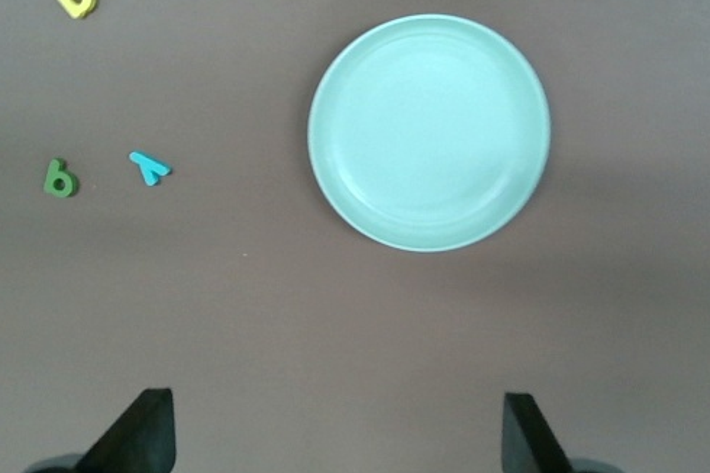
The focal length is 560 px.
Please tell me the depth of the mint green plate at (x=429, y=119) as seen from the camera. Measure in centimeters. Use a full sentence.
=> From the viewpoint of this photo, the mint green plate is 48.1 cm away.
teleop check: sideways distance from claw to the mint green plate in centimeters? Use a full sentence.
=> In the left-right direction, the mint green plate is displaced from the claw by 5.6 cm to the right.
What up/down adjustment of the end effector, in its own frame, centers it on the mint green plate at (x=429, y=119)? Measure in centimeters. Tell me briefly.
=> Go 9.2 cm up.
